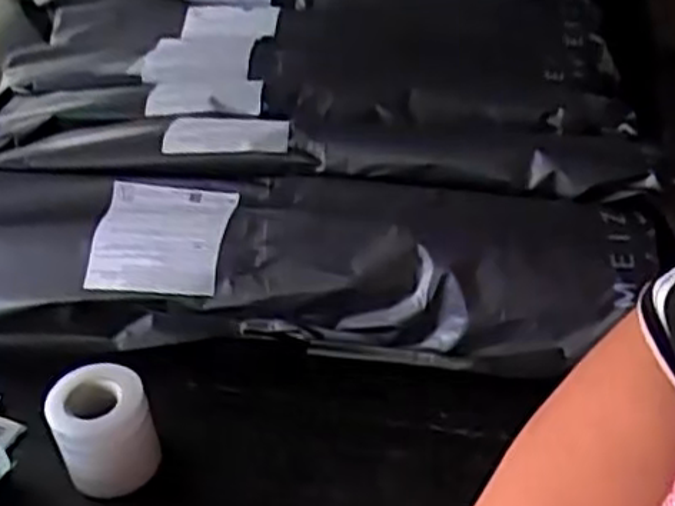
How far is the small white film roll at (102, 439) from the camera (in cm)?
59.5
